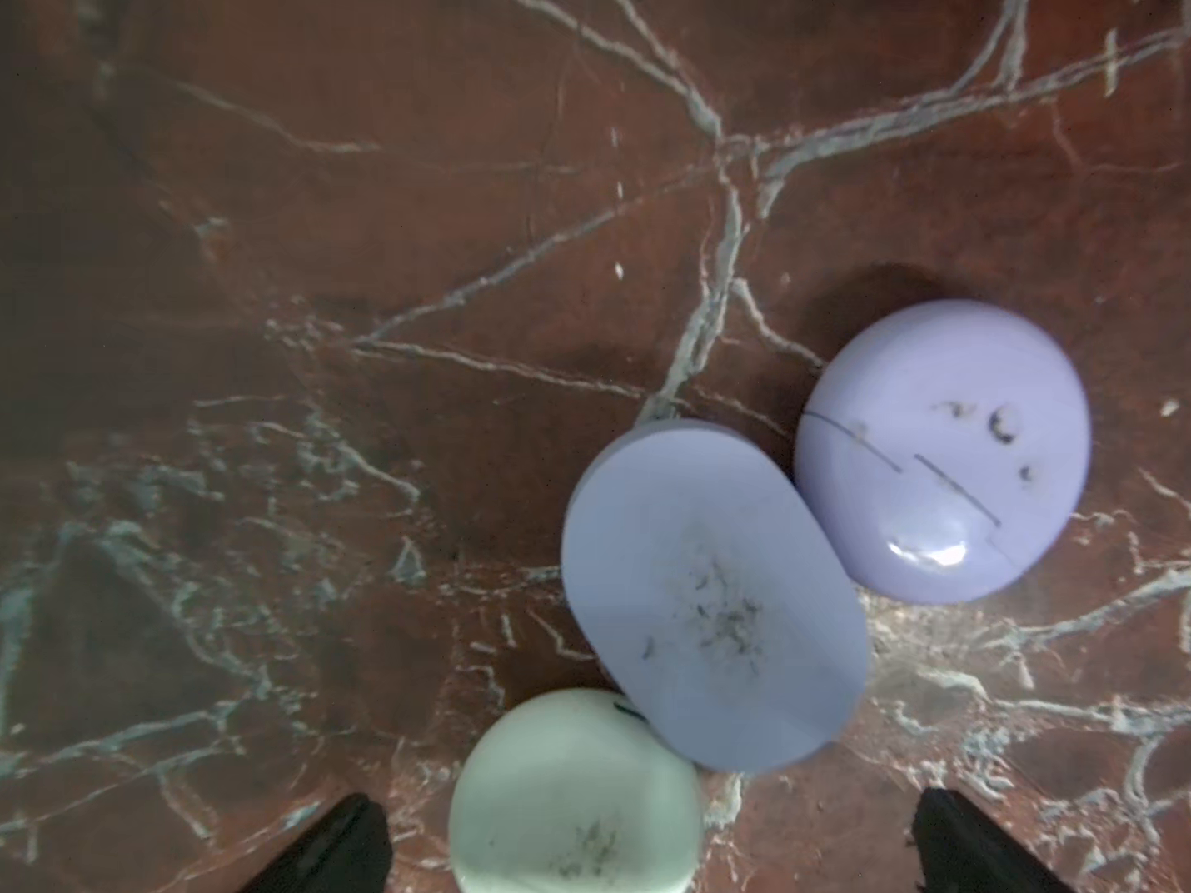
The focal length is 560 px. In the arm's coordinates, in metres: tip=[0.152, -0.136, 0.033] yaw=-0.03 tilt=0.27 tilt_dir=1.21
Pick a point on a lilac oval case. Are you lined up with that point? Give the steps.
Lilac oval case: pixel (943, 439)
Spot straight below the gripper: (647, 786)
Gap right in the image ≈ 0.046 m
Gap up in the image ≈ 0.058 m
Image right, in the arm's axes = (cos(yaw), sin(yaw)) = (cos(-0.03), sin(-0.03)) = (1.000, -0.030)
Image up, in the arm's axes = (-sin(yaw), cos(yaw)) = (0.030, 1.000)
Move = gap right × image right + gap up × image up = 0.046 × (1.000, -0.030) + 0.058 × (0.030, 1.000) = (0.048, 0.057) m
Target = tip + move = (0.152, -0.136) + (0.048, 0.057) = (0.200, -0.079) m
Distance to move = √(0.048² + 0.057²) = 0.075 m
Lined up (within 0.02 m)? 0.075 ≥ 0.02, so no
